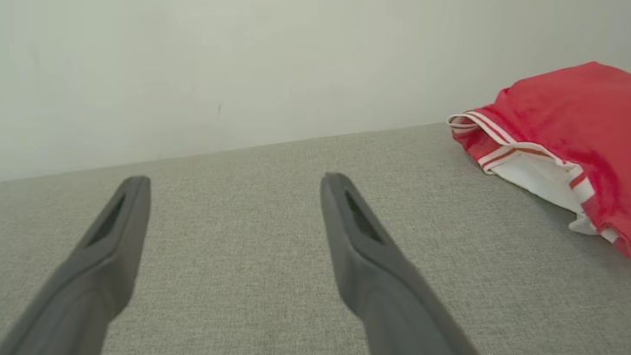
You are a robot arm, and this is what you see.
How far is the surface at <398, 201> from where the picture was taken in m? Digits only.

0.348

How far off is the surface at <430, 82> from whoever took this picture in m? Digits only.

0.637

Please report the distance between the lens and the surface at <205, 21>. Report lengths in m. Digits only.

0.578

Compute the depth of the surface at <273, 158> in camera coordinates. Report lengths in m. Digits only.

0.443

